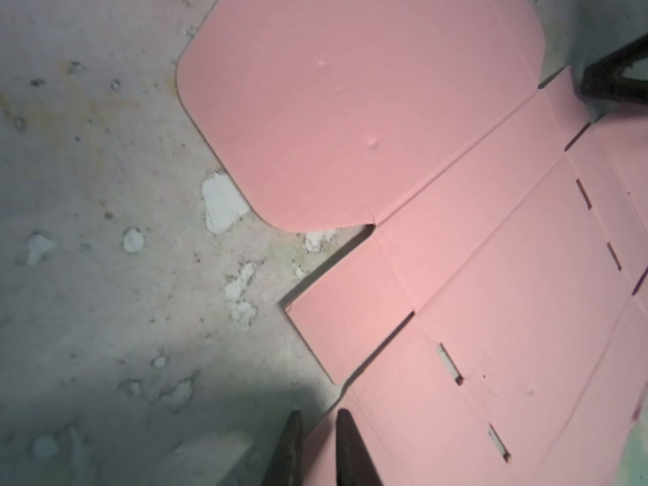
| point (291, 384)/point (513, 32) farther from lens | Point (513, 32). |
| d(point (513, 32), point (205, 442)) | 24.7 cm. |
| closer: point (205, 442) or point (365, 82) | Point (205, 442). |
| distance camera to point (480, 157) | 14.7 cm. |
